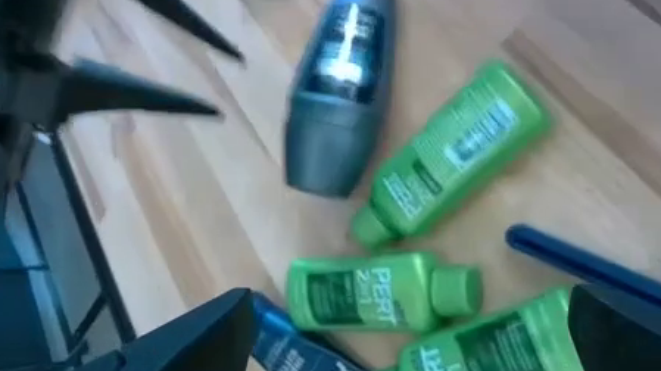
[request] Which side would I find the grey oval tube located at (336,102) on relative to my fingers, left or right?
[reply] I'm going with left.
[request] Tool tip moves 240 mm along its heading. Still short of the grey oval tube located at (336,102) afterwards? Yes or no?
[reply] No.
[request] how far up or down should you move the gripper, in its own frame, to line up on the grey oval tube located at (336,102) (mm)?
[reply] Nudge it 34 mm up.
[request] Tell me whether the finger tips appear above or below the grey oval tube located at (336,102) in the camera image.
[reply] In the camera image, the finger tips are below the grey oval tube located at (336,102).
